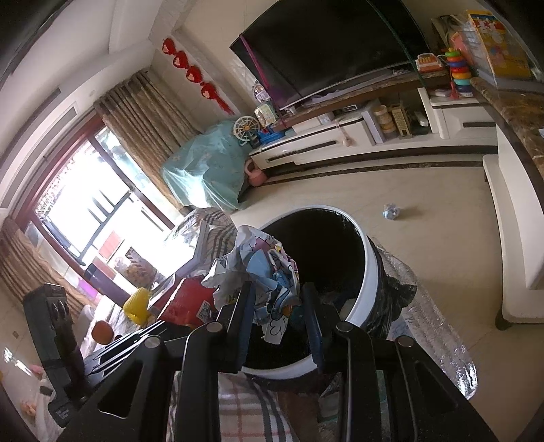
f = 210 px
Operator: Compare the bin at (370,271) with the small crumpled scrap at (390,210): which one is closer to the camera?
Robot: the bin
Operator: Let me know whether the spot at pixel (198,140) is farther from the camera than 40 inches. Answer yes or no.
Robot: yes
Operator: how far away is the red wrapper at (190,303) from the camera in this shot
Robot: ~6.6 inches
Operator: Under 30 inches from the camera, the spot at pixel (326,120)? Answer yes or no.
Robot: no
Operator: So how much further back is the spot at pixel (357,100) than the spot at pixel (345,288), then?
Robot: ~25.3 inches
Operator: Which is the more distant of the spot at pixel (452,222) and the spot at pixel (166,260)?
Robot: the spot at pixel (452,222)
